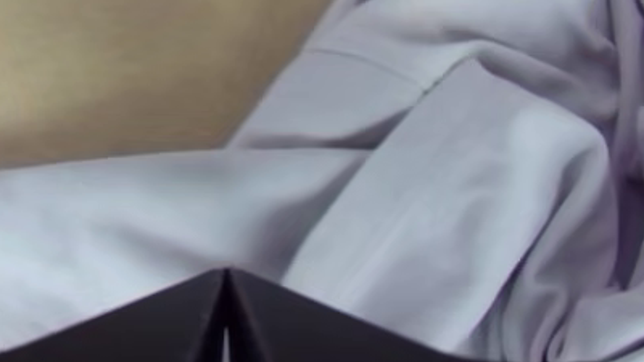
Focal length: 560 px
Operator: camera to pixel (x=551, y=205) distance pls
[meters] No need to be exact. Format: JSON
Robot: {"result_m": 0.14}
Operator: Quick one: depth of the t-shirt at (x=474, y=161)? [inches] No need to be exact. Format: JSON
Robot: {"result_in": 6}
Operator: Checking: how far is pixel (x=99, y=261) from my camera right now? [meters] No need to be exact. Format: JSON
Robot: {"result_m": 0.14}
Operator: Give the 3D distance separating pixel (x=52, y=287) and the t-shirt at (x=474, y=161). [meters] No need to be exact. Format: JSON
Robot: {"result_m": 0.11}
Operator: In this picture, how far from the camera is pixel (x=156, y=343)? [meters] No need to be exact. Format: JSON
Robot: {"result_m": 0.06}
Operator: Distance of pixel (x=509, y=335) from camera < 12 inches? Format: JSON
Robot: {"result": true}
